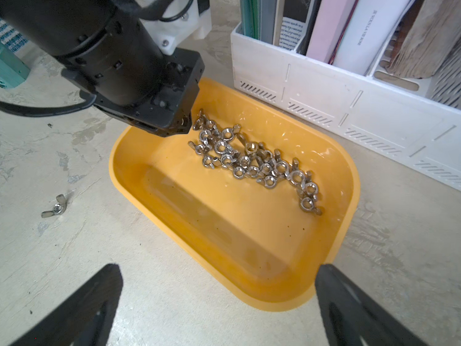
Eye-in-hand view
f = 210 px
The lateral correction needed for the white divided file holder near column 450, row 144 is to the right.
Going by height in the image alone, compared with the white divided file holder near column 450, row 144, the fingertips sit lower.
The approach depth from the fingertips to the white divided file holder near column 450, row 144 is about 128 mm.
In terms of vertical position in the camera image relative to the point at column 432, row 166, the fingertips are further down.
